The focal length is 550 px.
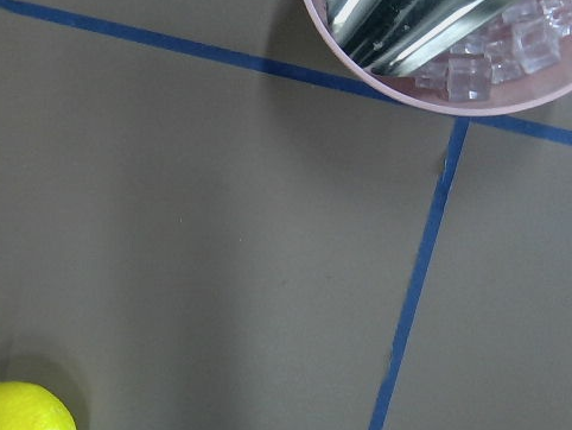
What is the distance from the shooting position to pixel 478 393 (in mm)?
416

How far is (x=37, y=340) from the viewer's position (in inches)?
16.16

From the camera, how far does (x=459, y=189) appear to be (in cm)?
40.2

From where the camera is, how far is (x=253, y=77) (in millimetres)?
394

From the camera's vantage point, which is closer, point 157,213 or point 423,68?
point 423,68

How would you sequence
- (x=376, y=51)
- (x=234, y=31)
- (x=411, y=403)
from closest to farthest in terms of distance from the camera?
(x=376, y=51) → (x=234, y=31) → (x=411, y=403)

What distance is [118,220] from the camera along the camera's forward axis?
1.322 feet

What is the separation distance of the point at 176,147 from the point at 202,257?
0.083m

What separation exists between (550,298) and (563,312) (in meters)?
0.014

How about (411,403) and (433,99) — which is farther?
(411,403)

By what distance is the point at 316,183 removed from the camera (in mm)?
401

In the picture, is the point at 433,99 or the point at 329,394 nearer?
the point at 433,99

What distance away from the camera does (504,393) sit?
0.416 meters

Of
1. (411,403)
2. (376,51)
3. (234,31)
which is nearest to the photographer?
(376,51)

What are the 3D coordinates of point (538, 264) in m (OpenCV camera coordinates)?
(0.181, 0.035, 0.407)

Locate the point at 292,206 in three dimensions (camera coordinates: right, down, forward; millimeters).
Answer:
(5, -7, 403)

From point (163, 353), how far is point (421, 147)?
0.802 ft

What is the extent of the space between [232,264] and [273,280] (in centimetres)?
3.3

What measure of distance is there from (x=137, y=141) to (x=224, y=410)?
21.3cm

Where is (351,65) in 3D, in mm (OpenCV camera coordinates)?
(35, -80, 297)

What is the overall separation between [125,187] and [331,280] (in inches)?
6.61

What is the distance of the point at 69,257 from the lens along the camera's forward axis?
1.329 ft

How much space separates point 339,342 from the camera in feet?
1.351
